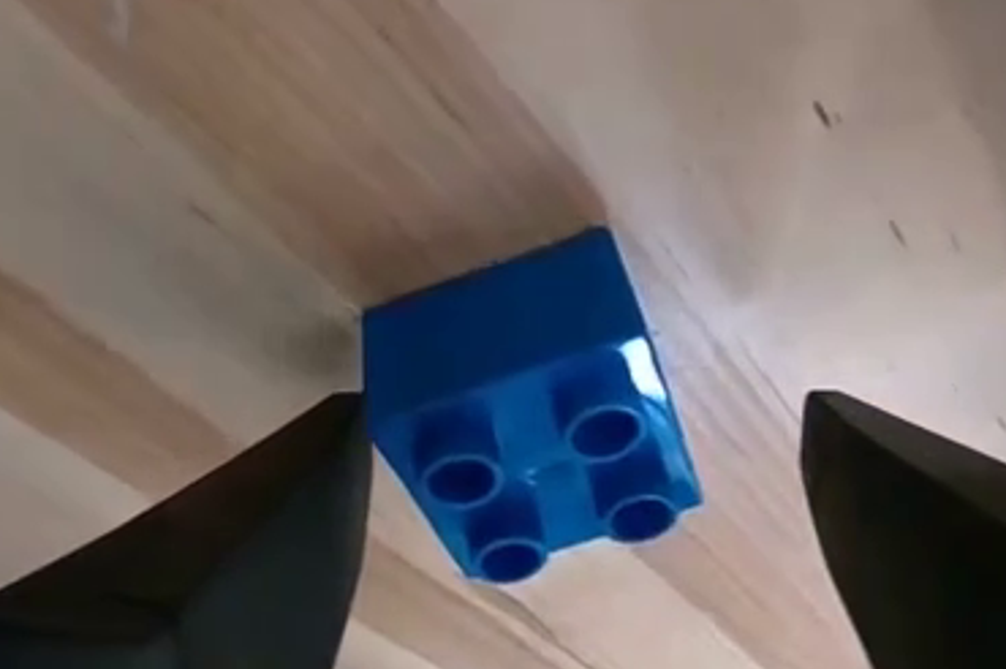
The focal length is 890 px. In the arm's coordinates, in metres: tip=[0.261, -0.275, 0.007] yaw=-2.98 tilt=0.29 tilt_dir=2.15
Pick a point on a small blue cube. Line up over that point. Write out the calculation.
Small blue cube: at (534, 409)
Spot straight below the gripper: (599, 426)
Offset right in the image ≈ -0.009 m
Offset up in the image ≈ 0.013 m
Image right, in the arm's axes = (cos(yaw), sin(yaw)) = (cos(-2.98), sin(-2.98)) = (-0.987, -0.161)
Image up, in the arm's axes = (-sin(yaw), cos(yaw)) = (0.161, -0.987)
Move = offset right * image right + offset up * image up = -0.009 * (-0.987, -0.161) + 0.013 * (0.161, -0.987) = (0.011, -0.011) m
Target = tip + move = (0.261, -0.275) + (0.011, -0.011) = (0.272, -0.286) m
Length of the move = sqrt(0.011^2 + (-0.011)^2) = 0.016 m
Lined up already (within 0.02 m)? 0.016 < 0.02, so yes
